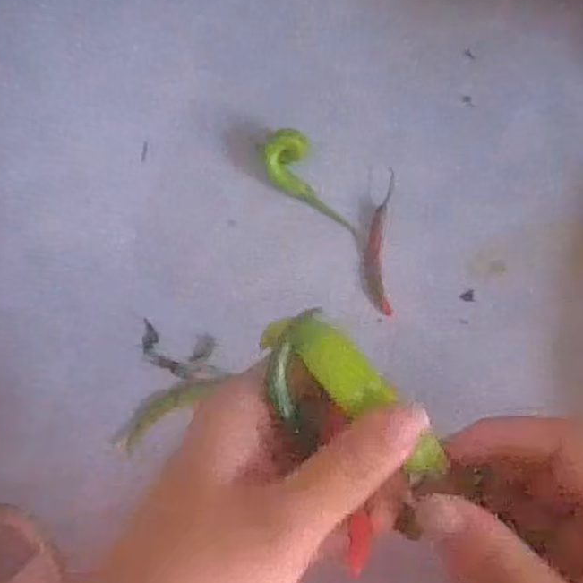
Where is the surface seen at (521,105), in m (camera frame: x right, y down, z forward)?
(0.165, -0.133, 0.478)

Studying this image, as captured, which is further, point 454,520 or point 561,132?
point 561,132

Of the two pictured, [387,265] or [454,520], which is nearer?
[454,520]

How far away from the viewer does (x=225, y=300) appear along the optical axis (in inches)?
19.43

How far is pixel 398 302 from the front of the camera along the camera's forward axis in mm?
488

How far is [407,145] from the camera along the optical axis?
0.491 m

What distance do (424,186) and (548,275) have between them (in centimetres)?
11.0

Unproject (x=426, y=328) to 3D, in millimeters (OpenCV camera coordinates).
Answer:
(98, 27, 488)

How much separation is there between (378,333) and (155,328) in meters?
0.163

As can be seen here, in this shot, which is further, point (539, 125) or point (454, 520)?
point (539, 125)

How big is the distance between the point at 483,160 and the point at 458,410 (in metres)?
0.182

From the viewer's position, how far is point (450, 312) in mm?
487

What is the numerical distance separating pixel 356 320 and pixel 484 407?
0.112m

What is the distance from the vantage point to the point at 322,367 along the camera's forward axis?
212 mm

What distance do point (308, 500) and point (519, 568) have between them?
0.202ft

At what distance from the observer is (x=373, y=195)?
489 millimetres

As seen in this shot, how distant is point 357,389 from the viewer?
0.211 m

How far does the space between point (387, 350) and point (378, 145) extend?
15.0cm

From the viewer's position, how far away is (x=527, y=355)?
0.488 m

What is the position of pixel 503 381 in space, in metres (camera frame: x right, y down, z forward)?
(0.154, 0.065, 0.487)

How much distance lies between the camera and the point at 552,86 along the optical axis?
18.56 inches
